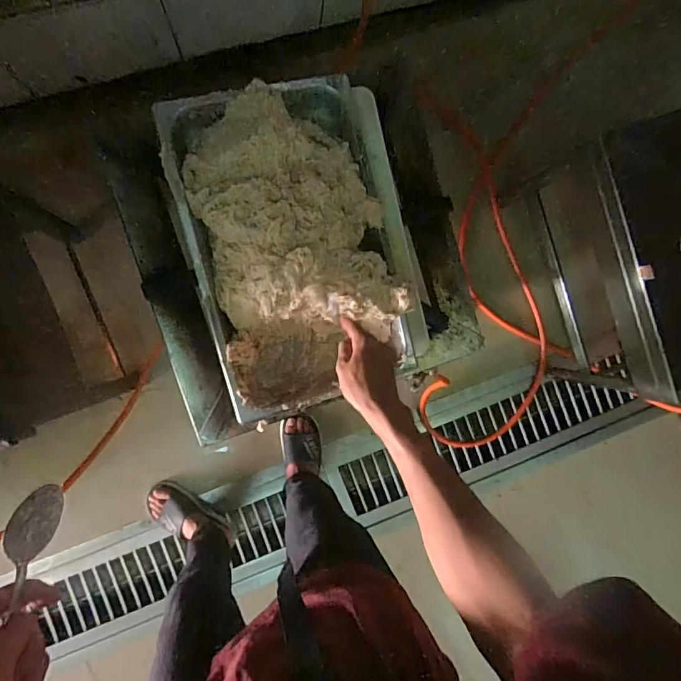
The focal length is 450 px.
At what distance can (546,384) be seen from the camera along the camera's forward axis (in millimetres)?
1597

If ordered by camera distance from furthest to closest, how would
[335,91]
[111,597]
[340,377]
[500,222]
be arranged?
[500,222]
[111,597]
[335,91]
[340,377]

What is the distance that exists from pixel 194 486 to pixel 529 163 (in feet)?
4.83

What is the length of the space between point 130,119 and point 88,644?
4.780 ft

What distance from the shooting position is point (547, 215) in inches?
57.63

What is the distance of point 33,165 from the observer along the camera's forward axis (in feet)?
3.03

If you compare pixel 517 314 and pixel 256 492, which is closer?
pixel 256 492

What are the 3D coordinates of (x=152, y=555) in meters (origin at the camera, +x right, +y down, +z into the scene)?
(-0.584, 0.669, 1.402)

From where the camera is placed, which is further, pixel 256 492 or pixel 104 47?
pixel 256 492

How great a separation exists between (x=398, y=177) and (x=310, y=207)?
37.5cm

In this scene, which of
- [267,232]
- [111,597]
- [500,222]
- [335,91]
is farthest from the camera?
[500,222]

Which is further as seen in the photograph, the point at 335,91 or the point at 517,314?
the point at 517,314

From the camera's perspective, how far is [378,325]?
842mm

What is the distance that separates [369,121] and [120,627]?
1553 millimetres

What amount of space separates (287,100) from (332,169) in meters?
0.13

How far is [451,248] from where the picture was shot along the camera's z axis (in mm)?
957

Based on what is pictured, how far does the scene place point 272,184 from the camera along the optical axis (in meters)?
0.70

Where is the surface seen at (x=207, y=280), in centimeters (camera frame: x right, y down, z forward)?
(-22.0, -9.9, 74.7)

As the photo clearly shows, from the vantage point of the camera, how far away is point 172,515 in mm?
1350

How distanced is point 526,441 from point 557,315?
1.500 feet

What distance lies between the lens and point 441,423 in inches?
60.29

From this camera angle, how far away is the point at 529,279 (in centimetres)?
162.0

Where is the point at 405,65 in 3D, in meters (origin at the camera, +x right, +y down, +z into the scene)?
(0.137, -0.579, 0.949)
